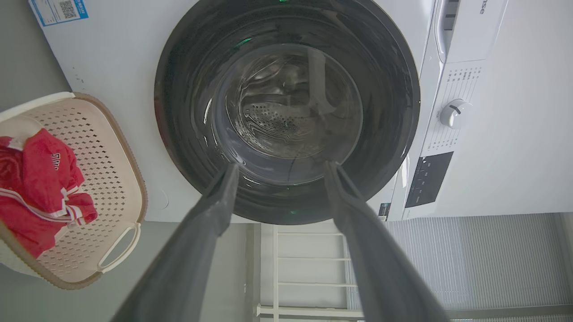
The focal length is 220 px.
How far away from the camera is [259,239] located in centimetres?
191.9

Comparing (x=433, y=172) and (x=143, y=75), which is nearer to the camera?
(x=143, y=75)

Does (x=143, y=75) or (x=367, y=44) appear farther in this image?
(x=143, y=75)

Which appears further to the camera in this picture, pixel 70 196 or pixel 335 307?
pixel 335 307

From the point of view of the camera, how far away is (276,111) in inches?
19.55

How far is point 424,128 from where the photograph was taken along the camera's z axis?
1.481 feet

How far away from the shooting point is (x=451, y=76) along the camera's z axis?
398 millimetres

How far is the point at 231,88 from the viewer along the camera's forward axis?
463 millimetres

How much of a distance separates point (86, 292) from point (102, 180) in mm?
273

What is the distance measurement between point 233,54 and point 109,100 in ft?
0.982

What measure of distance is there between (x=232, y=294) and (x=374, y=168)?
4.639 feet

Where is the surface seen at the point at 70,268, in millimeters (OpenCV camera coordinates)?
(-380, 201, 374)

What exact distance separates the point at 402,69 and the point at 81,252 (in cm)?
67.5

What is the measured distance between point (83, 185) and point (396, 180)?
731 millimetres

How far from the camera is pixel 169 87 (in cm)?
40.7

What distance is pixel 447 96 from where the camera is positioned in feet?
1.370

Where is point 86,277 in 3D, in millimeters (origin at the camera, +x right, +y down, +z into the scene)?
(-337, 210, 361)

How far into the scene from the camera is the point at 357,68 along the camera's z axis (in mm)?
383

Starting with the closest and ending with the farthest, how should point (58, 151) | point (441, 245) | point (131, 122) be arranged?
point (58, 151) → point (131, 122) → point (441, 245)

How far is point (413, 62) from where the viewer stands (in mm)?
352

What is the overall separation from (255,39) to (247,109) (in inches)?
6.22

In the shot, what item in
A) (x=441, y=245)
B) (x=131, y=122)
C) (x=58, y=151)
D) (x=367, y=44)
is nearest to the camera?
(x=367, y=44)

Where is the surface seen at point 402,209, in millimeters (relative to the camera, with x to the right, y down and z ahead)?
(311, 143, 572)
